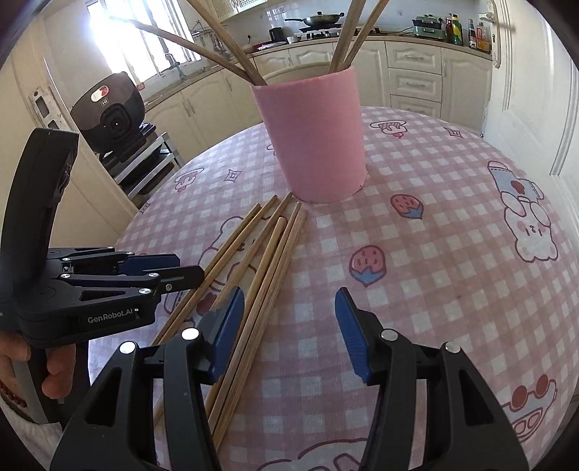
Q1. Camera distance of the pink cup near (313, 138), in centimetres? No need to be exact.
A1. Looks like 15 cm.

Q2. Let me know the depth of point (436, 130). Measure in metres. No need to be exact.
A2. I'd estimate 0.23 m.

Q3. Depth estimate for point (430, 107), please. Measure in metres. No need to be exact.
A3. Approximately 1.20 m.

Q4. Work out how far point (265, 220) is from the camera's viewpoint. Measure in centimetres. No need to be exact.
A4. The depth is 20 cm.

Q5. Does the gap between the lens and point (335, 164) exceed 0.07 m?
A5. yes

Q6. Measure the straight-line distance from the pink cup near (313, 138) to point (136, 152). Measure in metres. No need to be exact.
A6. Around 0.84 m, point to point.

